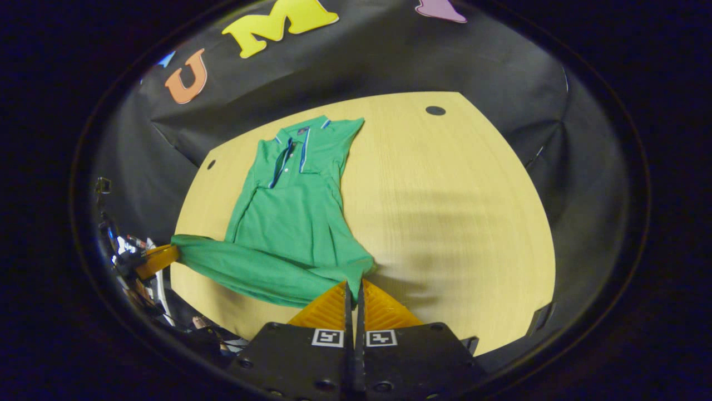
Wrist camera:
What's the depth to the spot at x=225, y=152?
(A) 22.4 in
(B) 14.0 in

A

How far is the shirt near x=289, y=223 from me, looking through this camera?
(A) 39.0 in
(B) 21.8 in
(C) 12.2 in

C

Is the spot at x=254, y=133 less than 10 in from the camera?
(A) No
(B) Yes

A

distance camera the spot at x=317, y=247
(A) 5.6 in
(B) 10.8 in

B

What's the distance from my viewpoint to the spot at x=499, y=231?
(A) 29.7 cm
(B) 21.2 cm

B

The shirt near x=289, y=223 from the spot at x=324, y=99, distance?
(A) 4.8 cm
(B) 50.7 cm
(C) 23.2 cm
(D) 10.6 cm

B

